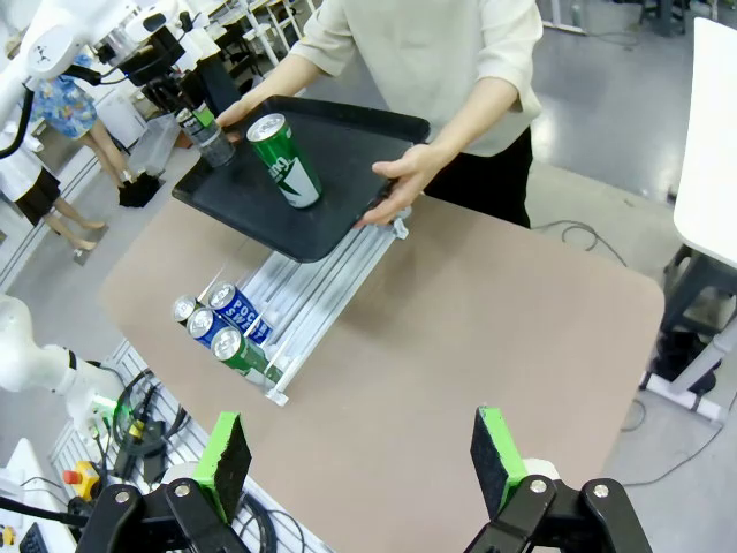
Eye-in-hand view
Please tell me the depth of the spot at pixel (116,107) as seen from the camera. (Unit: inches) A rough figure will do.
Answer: 119 inches
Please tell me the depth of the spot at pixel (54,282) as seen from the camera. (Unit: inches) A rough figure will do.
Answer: 109 inches
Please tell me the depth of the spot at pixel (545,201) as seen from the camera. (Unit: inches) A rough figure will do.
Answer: 70 inches
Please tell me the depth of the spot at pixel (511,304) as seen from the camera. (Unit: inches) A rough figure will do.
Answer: 24 inches
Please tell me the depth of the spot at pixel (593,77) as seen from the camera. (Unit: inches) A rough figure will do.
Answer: 85 inches
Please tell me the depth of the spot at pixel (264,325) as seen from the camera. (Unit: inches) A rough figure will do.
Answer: 27 inches
